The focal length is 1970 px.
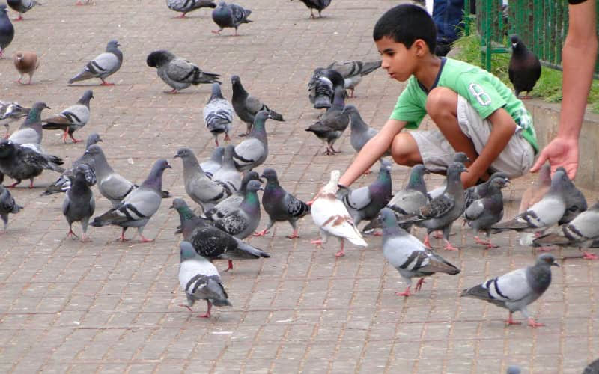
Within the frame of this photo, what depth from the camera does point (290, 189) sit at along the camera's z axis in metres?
16.1

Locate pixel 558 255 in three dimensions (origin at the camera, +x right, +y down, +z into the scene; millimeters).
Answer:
(1641, 435, 12507)

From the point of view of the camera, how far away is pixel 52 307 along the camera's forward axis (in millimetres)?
11582

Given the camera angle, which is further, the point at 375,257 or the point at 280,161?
the point at 280,161

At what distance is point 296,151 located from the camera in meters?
18.6

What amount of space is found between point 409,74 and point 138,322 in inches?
124

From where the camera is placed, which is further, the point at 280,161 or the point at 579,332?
the point at 280,161

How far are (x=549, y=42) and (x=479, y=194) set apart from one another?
14.9ft

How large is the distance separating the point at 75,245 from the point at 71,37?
16.8 meters

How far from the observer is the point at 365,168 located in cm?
1386

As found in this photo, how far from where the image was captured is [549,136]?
53.2 feet

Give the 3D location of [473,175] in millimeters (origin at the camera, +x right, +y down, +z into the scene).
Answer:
(1199, -80, 13572)

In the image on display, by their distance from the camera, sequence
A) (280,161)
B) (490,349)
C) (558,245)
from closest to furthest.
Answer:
(490,349), (558,245), (280,161)

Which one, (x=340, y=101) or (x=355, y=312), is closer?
(x=355, y=312)

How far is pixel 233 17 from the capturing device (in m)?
29.6

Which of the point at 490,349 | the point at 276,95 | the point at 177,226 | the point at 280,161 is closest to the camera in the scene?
the point at 490,349

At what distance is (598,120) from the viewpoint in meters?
14.9

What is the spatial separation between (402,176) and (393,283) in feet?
15.4

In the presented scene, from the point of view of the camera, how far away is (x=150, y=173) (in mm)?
14594

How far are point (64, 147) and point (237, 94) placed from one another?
197 cm

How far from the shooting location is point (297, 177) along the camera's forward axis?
16806mm

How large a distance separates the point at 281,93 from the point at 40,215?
7832mm

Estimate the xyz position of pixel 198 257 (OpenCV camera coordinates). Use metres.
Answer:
(-0.58, 0.41, 11.32)
